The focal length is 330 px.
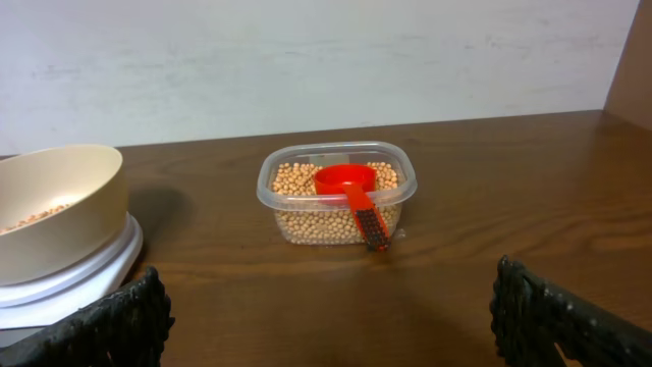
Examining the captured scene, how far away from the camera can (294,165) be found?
392mm

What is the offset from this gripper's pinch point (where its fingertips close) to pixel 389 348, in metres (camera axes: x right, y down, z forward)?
(0.052, 0.093, 0.158)

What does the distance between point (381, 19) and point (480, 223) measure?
0.352 metres

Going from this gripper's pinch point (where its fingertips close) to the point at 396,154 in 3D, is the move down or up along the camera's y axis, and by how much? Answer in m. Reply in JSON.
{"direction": "up", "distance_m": 0.065}

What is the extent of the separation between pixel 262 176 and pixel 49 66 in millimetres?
463

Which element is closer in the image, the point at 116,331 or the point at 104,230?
the point at 116,331

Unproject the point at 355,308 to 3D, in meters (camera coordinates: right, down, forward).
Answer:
(0.028, 0.110, 0.285)

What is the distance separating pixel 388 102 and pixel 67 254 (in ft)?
1.660

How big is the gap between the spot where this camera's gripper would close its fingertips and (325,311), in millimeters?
206

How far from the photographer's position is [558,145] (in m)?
0.514

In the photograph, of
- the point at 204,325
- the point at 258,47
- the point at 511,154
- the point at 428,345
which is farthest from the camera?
the point at 258,47

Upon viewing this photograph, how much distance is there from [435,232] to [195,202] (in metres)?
0.308

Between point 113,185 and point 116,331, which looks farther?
point 113,185

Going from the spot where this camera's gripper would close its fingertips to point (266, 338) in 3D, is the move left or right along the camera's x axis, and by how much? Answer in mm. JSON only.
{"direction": "left", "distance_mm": 45}

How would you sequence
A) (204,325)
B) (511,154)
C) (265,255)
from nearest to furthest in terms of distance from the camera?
(204,325), (265,255), (511,154)

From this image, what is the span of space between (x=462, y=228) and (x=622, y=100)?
48.0 cm

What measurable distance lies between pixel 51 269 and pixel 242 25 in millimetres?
413

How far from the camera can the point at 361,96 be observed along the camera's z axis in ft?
1.930

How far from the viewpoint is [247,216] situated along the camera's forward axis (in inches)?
16.08

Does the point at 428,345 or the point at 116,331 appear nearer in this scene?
the point at 116,331

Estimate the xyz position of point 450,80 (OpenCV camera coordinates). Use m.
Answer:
(0.225, -0.179, 0.580)

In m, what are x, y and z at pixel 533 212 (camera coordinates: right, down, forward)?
(0.243, 0.036, 0.379)

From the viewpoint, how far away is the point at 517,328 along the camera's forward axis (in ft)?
0.253

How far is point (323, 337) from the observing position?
0.866 feet

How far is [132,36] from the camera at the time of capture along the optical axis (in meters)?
0.515

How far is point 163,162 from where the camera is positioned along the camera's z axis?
0.554 m

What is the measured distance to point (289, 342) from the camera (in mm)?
263
